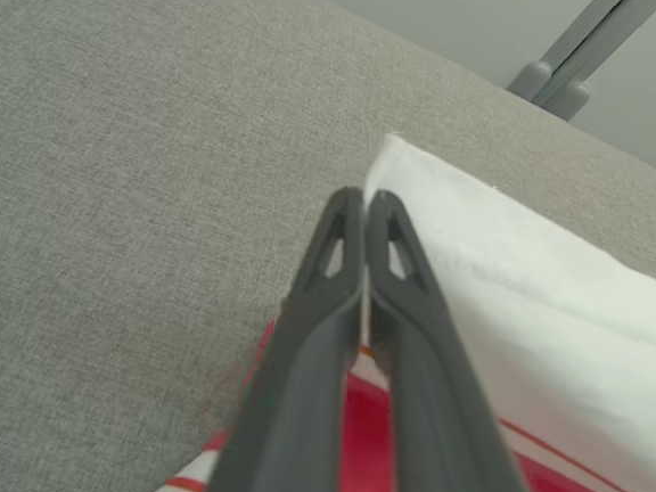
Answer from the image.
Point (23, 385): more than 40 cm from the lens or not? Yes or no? no
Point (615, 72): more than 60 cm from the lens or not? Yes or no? yes
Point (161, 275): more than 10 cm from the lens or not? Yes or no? yes
